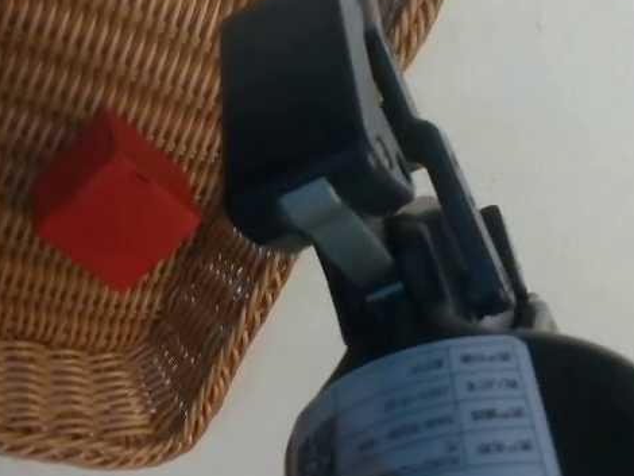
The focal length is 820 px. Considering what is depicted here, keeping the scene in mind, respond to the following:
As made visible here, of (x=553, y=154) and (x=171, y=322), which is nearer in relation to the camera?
(x=171, y=322)

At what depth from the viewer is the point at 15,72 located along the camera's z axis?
1.166 feet

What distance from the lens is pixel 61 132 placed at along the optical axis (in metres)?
0.371

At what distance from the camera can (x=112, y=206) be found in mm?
343

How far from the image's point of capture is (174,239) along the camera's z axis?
35.9cm

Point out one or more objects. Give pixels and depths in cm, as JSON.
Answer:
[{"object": "red cube", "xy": [115, 201], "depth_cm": 34.2}, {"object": "wicker basket", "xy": [24, 399], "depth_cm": 40.7}]

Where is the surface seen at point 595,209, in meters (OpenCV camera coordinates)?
(0.169, -0.017, 0.502)

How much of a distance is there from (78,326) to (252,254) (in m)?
0.109

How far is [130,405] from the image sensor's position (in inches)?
16.97

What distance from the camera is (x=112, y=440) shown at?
0.414m

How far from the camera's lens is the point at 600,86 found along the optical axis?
1.500 ft

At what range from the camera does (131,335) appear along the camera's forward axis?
44.1 cm

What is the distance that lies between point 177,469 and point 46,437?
131 mm

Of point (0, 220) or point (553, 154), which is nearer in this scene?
point (0, 220)

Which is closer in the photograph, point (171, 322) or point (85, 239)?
point (85, 239)

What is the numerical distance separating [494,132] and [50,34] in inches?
9.31

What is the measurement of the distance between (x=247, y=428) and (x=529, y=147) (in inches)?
9.47

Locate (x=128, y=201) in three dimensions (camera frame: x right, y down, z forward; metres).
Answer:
(-0.079, -0.015, 0.344)
